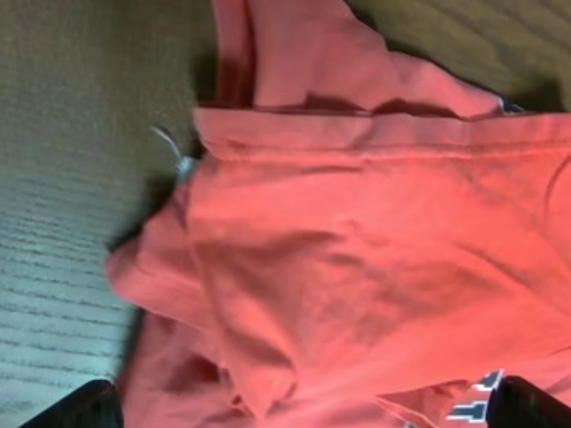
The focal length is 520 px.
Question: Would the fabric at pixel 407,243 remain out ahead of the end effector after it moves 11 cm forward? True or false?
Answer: True.

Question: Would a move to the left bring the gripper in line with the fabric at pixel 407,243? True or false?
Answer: False.

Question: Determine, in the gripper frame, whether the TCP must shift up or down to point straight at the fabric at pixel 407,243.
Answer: Down.

